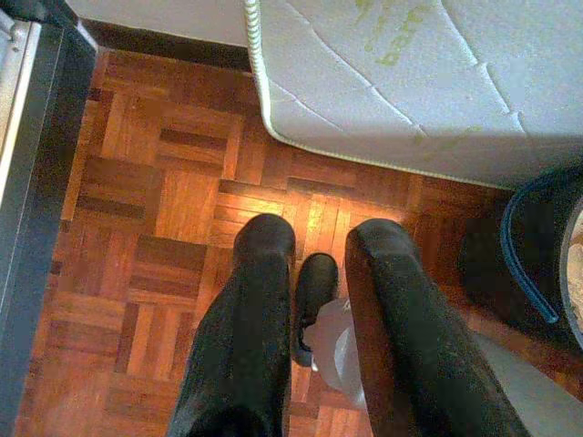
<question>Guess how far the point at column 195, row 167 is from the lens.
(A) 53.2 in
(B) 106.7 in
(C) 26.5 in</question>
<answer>C</answer>
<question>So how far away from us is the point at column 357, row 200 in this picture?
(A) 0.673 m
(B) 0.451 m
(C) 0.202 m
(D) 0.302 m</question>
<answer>A</answer>
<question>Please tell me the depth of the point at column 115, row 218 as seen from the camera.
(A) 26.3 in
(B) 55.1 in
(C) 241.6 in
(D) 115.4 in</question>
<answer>A</answer>
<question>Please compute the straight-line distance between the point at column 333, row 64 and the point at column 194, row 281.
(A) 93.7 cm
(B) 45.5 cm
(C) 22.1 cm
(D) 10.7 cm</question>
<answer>B</answer>
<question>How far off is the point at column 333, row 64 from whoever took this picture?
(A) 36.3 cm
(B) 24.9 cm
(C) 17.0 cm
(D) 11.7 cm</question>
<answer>A</answer>
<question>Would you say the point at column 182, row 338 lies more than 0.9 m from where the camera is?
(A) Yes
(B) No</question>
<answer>B</answer>
